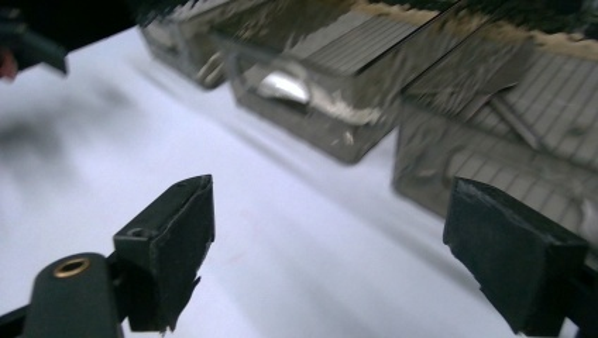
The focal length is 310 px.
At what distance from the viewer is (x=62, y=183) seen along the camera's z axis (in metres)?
0.266

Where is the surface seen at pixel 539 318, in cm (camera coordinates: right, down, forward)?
(5.1, 3.2, 6.4)

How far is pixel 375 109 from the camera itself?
212 mm

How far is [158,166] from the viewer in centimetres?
26.2

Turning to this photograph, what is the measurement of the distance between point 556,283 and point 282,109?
209mm

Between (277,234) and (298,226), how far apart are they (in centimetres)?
1.5

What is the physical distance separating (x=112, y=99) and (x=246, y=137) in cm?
19.8

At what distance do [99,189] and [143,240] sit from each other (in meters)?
0.236

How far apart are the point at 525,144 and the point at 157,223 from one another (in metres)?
0.137

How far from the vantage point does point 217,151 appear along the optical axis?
0.866 ft

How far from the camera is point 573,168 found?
0.115m

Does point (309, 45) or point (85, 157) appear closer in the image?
point (85, 157)

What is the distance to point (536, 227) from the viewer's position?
0.212ft

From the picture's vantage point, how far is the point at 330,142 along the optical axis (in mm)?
227

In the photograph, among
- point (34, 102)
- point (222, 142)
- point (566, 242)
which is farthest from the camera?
point (34, 102)

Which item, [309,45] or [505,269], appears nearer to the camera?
[505,269]

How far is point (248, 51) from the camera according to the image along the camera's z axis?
0.228 meters

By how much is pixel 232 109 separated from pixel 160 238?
10.03 inches

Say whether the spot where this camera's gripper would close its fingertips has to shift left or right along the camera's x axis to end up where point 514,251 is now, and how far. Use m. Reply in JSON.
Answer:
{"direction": "right", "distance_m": 0.040}

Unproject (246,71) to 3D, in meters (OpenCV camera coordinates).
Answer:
(-0.043, -0.081, 0.252)

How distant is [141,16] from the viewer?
0.356 meters

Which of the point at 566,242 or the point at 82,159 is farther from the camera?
the point at 82,159

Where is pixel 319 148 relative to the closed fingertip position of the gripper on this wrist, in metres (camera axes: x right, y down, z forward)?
(0.008, -0.023, 0.130)

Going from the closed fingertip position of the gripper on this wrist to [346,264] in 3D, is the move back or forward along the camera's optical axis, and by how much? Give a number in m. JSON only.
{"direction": "forward", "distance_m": 0.066}

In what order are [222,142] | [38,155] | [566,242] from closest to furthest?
[566,242] < [222,142] < [38,155]

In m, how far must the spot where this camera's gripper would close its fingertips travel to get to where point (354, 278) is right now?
0.084

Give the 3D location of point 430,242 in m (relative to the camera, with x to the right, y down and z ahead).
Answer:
(0.077, 0.043, 0.178)
